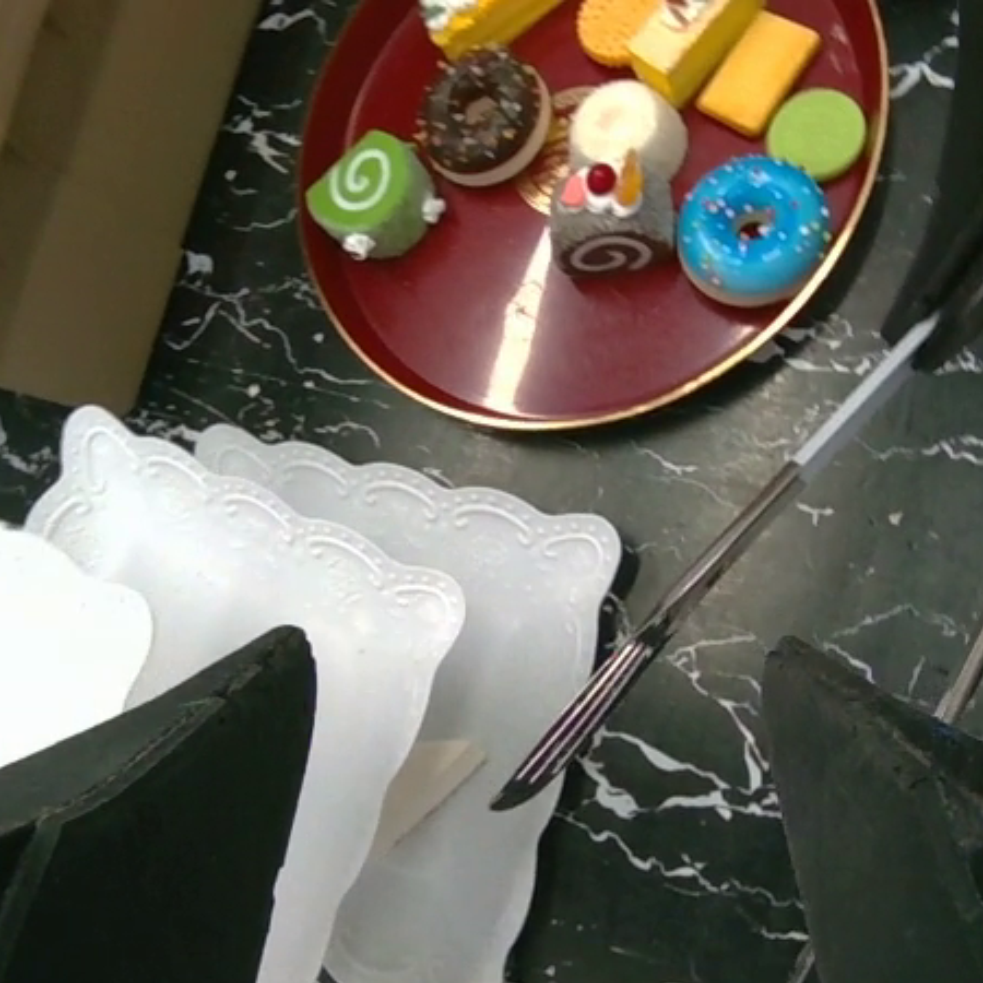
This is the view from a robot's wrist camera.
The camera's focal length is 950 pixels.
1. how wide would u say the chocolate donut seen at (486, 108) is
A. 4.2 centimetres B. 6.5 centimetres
B.
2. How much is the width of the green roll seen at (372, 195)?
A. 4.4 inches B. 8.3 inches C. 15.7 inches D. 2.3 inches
D.
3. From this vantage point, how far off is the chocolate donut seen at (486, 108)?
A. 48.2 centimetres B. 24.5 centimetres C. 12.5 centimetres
A.
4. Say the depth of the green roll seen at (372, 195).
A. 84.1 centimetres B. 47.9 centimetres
B.
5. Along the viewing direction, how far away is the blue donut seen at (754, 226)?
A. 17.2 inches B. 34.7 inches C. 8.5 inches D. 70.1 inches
A.
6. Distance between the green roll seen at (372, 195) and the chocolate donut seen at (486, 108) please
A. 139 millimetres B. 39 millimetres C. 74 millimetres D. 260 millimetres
C.
